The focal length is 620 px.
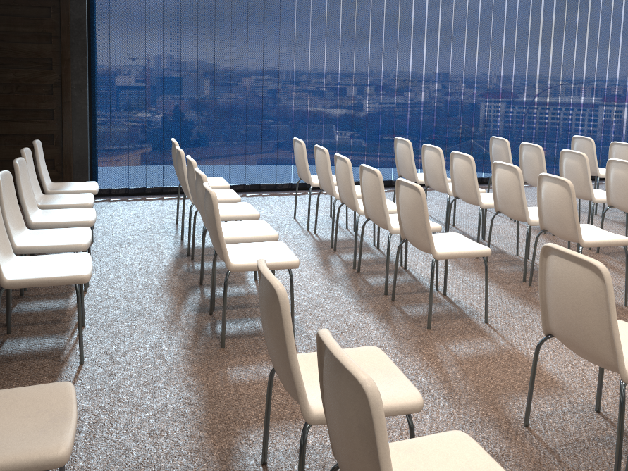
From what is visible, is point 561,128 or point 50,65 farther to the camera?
point 561,128

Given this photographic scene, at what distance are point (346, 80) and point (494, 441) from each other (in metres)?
5.85

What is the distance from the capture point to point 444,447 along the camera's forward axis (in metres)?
1.96

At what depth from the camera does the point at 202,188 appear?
4063 mm

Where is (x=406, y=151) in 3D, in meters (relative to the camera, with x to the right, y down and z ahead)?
(0.97, -0.89, 6.46)

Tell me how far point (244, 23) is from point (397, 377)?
19.6 ft

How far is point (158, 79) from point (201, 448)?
214 inches

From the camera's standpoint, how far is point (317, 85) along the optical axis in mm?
7826

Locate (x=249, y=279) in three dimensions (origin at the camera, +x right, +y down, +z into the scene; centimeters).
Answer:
(-49, 33, 476)

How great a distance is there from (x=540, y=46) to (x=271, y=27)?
401 cm

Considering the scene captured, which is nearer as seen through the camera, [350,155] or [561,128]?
[350,155]

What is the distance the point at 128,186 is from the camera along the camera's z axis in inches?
292

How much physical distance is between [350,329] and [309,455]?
1302 mm

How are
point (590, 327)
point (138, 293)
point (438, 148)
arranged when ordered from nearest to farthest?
point (590, 327) → point (138, 293) → point (438, 148)

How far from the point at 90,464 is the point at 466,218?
5154 mm

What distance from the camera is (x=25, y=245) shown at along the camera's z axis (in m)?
3.79

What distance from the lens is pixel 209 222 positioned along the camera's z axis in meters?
3.59

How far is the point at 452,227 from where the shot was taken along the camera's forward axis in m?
6.51

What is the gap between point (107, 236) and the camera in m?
5.79

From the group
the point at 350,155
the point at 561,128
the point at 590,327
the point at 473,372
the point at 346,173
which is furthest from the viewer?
the point at 561,128

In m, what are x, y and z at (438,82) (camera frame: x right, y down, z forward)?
(1.71, -2.09, 8.31)

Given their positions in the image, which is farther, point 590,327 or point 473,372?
point 473,372

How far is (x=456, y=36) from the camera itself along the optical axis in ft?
27.0
